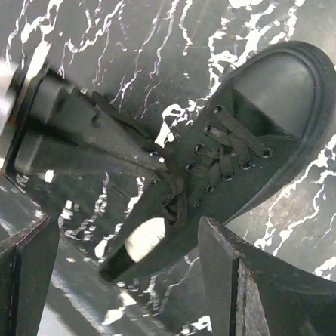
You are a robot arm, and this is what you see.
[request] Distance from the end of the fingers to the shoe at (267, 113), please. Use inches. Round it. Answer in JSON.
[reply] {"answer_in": 5}
